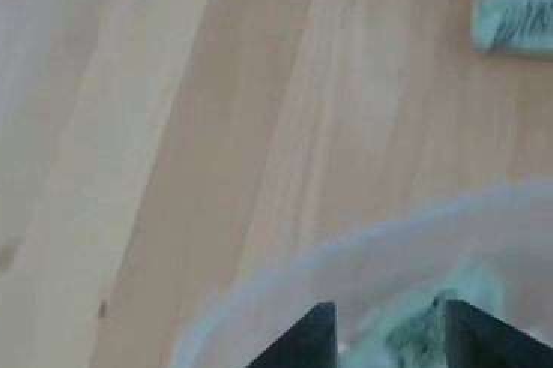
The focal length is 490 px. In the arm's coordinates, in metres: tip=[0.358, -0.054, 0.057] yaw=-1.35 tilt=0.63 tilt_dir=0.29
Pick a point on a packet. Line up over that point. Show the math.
Packet: pixel (413, 350)
Going straight down, the gripper lands at: (382, 335)
Gap right in the image ≈ 0.010 m
Gap up in the image ≈ -0.005 m
Image right, in the arm's axes = (cos(yaw), sin(yaw)) = (cos(-1.35), sin(-1.35)) = (0.219, -0.976)
Image up, in the arm's axes = (-sin(yaw), cos(yaw)) = (0.976, 0.219)
Move = gap right × image right + gap up × image up = 0.010 × (0.219, -0.976) + (-0.005) × (0.976, 0.219) = (-0.003, -0.011) m
Goal = tip + move = (0.358, -0.054) + (-0.003, -0.011) = (0.355, -0.065) m
Length of the move = √((-0.003)² + (-0.011)²) = 0.011 m
Lined up before moving (within 0.02 m)? 0.011 < 0.02, so yes
